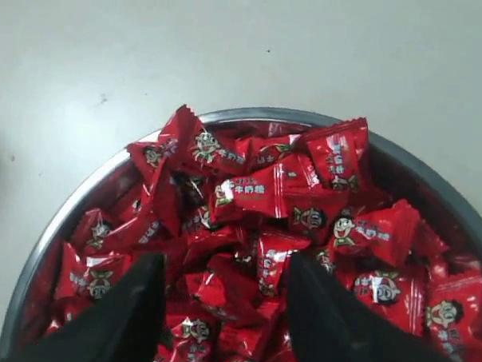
Is the bowl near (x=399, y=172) left or right of the gripper, and by how much? Answer: 8.1cm to the right
What is the depth gap between the gripper fingertips and the bowl, along the approach direction only? Answer: 7.0cm
